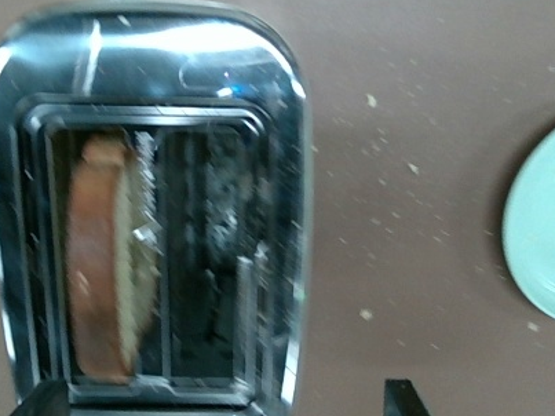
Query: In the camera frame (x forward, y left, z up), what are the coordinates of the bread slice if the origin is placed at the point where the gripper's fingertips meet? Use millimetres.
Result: (48, 49, 30)
